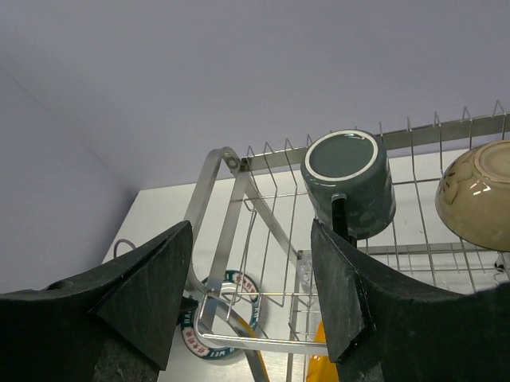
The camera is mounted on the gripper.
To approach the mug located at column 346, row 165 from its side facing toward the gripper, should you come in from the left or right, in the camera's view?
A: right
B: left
B
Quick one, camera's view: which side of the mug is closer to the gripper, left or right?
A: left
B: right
A
